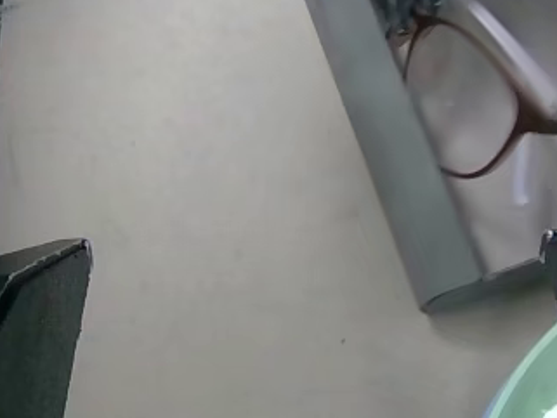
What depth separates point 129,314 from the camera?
223mm

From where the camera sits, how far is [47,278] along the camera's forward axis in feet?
0.277

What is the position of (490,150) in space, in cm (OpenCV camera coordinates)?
(7.6, -2.1, 24.9)

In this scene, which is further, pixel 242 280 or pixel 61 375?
pixel 242 280

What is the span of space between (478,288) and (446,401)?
1.42 inches

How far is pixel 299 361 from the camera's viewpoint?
21.8cm

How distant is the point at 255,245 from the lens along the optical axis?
232mm

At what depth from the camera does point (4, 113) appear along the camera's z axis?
0.247 m

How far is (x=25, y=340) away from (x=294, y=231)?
0.163 meters

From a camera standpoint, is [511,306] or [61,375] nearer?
[61,375]

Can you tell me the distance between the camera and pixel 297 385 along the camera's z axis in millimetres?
215

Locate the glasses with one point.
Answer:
(479, 103)

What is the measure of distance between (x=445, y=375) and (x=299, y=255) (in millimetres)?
59

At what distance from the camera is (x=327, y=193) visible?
24.1 centimetres

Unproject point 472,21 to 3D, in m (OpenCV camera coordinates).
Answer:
(0.073, -0.071, 0.261)

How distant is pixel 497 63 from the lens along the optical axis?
0.839 ft

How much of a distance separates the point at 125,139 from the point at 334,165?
7.6 cm

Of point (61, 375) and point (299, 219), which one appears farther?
point (299, 219)
